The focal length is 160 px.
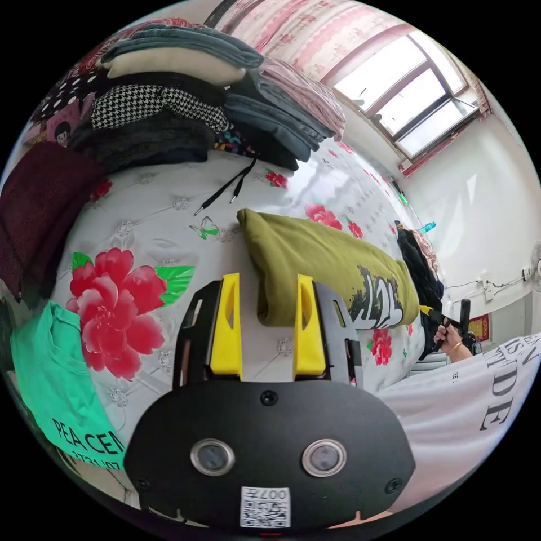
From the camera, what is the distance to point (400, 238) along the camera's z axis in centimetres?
77.6

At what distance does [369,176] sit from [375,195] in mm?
364

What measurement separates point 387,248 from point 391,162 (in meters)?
2.086

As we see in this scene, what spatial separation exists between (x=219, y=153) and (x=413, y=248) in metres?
1.105

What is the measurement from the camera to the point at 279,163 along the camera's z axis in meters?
0.485

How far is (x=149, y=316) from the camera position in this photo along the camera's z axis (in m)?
0.204

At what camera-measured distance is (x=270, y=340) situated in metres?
0.282

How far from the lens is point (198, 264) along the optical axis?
0.885 feet

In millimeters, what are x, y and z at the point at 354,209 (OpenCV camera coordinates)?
(380, -303, 638)

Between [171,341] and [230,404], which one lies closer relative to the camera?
[230,404]

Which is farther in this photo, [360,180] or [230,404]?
[360,180]

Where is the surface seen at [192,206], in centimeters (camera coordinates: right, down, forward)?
(-17.4, -14.9, 30.1)

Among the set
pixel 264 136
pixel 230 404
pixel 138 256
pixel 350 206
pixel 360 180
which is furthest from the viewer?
pixel 360 180

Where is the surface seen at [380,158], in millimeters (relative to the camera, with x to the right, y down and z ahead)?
(1505, -1621, 1523)

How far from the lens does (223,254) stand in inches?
11.73

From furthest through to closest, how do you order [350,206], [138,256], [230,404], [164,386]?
[350,206], [138,256], [164,386], [230,404]

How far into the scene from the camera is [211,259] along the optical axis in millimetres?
285

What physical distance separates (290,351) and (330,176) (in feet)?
2.563

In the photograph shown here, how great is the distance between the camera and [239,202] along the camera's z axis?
359 mm

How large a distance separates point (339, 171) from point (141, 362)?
1131mm

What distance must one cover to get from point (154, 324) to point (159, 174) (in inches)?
13.88

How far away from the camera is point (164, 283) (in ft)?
0.761

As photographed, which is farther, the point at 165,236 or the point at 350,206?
the point at 350,206
